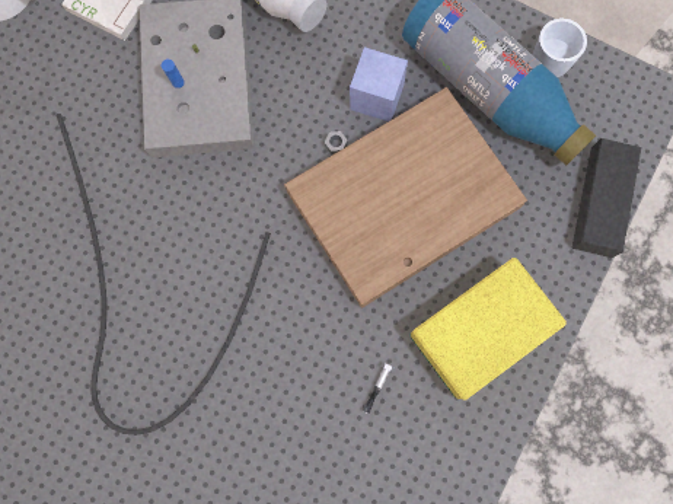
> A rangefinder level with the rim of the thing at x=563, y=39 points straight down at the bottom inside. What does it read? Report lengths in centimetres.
2.1 cm
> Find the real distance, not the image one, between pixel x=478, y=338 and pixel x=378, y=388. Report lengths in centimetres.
8.4 cm
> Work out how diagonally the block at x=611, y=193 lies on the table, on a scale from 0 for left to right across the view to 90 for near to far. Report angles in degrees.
76°
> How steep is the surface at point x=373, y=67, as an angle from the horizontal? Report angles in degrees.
0°
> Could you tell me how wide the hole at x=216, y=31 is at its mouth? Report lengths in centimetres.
1.3 cm
